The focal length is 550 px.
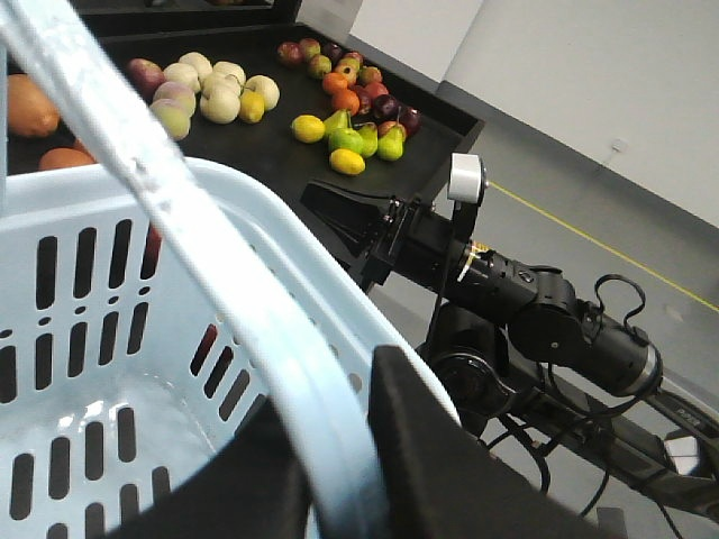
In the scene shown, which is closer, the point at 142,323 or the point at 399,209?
the point at 142,323

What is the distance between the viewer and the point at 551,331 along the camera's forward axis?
0.455m

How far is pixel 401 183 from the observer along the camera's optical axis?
128.7cm

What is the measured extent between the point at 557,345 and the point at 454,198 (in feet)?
0.488

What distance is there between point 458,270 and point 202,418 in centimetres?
23.1

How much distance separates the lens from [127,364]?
1.116ft

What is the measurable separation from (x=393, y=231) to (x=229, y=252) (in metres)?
0.372

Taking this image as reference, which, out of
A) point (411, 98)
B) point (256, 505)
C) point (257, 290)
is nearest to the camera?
point (256, 505)

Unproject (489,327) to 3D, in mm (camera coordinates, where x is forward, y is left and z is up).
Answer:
(510, -131, -74)

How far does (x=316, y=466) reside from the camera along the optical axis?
0.262 feet

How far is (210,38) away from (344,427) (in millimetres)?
1452

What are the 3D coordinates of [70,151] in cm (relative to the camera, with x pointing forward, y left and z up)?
(76.0, 37.4, 13.1)

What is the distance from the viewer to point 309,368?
86 millimetres

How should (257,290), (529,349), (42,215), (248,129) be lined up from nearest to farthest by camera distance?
(257,290) < (42,215) < (529,349) < (248,129)

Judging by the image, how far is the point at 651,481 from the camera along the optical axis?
53.3 cm

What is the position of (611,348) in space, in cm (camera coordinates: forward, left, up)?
(44.8, -21.2, -8.1)

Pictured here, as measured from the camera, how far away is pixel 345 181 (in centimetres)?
117.0

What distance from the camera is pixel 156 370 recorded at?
34.9 centimetres

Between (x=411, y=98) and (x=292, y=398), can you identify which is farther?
(x=411, y=98)

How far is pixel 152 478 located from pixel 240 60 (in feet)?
4.466

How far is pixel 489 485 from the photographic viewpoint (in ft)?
0.228

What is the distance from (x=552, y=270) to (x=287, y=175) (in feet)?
2.278

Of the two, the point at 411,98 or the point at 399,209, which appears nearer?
the point at 399,209
